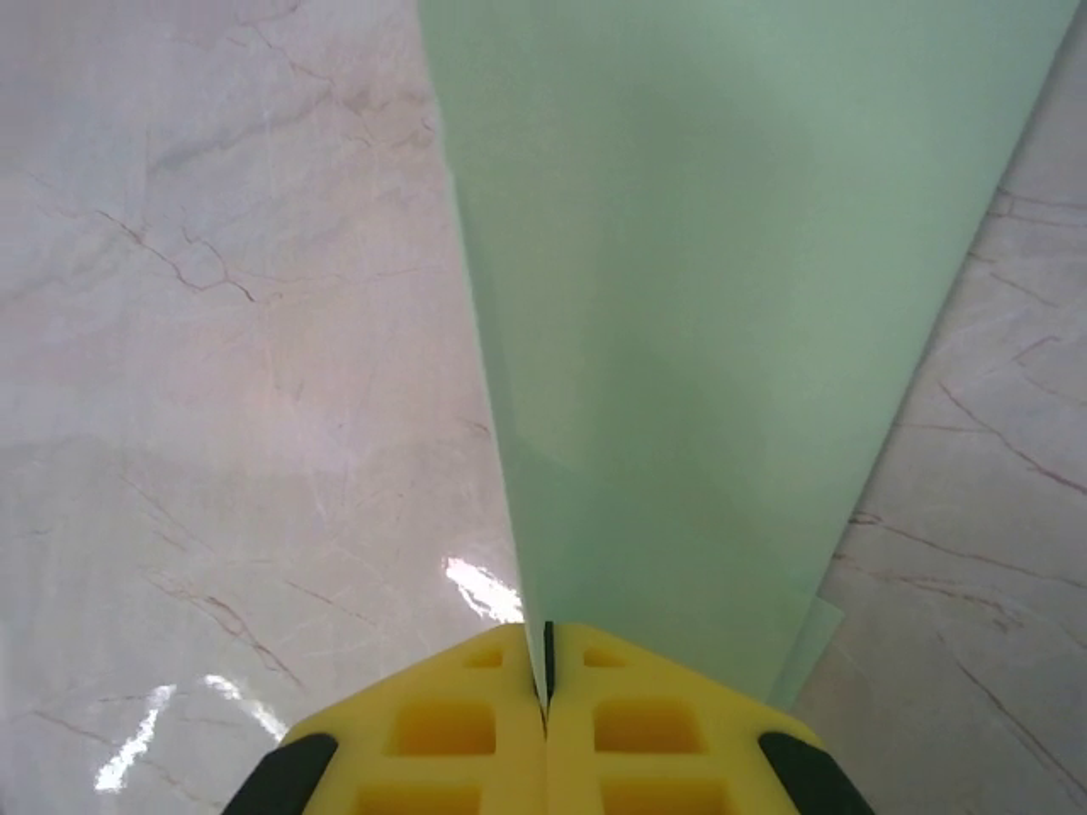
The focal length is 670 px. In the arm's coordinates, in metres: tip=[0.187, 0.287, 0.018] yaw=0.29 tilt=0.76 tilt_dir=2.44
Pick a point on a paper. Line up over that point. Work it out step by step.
Paper: pixel (748, 304)
Where the gripper would land: (577, 648)
Error right in the picture: about 0.029 m
Error up in the picture: about 0.049 m
Picture right, in the arm's axes = (cos(yaw), sin(yaw)) = (cos(0.29), sin(0.29)) = (0.958, 0.286)
Picture up, in the arm's axes = (-sin(yaw), cos(yaw)) = (-0.286, 0.958)
Move = error right * picture right + error up * picture up = 0.029 * (0.958, 0.286) + 0.049 * (-0.286, 0.958) = (0.014, 0.055) m
New position = tip + move = (0.187, 0.287) + (0.014, 0.055) = (0.201, 0.342) m
Length of the move = sqrt(0.014^2 + 0.055^2) = 0.057 m
Lined up before the move (within 0.02 m)? 0.057 >= 0.02, so no
